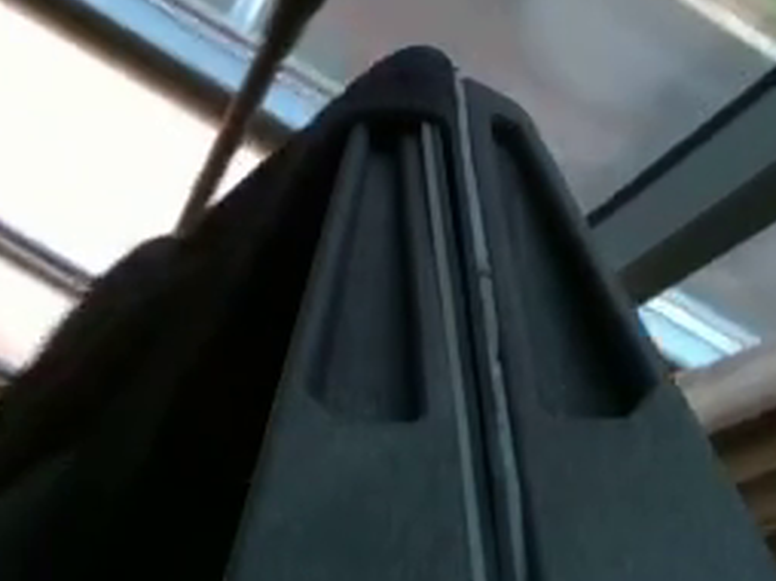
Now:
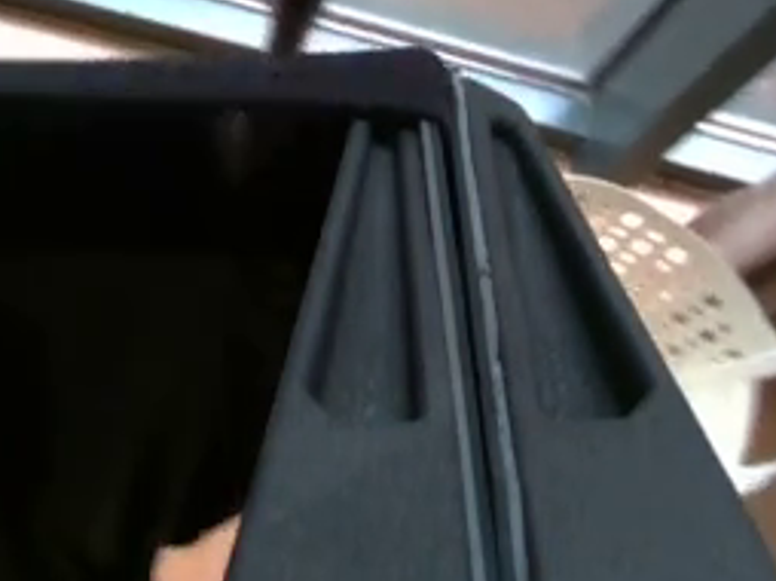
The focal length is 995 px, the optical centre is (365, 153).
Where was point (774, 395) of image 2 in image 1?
hidden
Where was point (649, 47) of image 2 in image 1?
[630, 209]
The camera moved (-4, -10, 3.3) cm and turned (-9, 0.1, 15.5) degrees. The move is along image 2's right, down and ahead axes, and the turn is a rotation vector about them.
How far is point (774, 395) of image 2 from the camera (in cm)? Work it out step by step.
Same point in image 1: hidden, so can't triangulate
Depth ≈ 120.4 cm
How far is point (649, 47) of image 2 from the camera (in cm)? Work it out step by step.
Same point in image 1: (630, 209)
Lens distortion: small
Without the rotation = (630, 209) rotated by (9, -0.1, -15.5) degrees = (615, -19)
Shift in y = -19 - 47 = -66 px
Pixels from centre = -19 - 153 = -172 px
Depth = (focal length * move down - pixels from centre * move ahead) / shift = (995 * (-10) - (-172) * 3.3) / (-66) = (-9950 - (-567.6)) / (-66) = -9382.4 / (-66) = 142.2 cm
